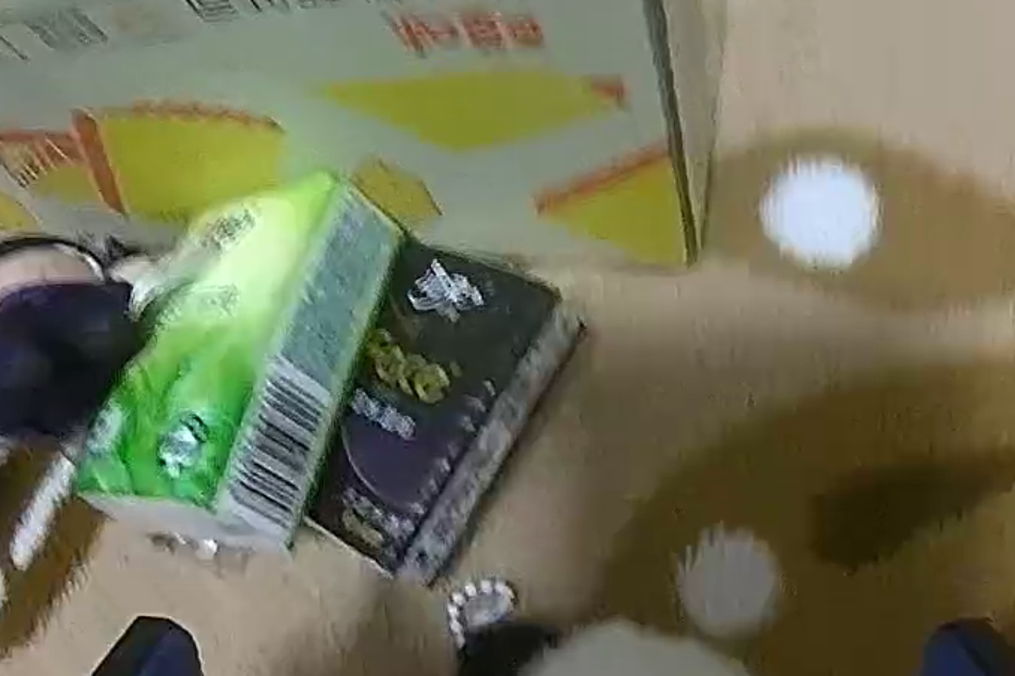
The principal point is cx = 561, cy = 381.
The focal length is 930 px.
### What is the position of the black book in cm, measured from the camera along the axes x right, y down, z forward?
(-2.2, 0.8, 17.6)

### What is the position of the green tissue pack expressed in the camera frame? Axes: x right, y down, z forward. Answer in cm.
(-6.0, 0.2, 16.5)

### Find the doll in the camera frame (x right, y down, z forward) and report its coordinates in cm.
(-11.0, -0.6, 16.1)

